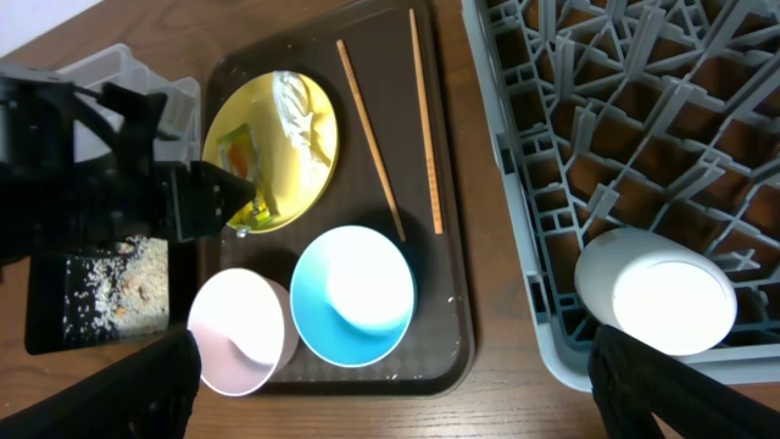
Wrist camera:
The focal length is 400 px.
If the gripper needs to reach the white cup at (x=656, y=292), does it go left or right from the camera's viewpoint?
Right
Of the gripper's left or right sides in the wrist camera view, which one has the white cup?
Right
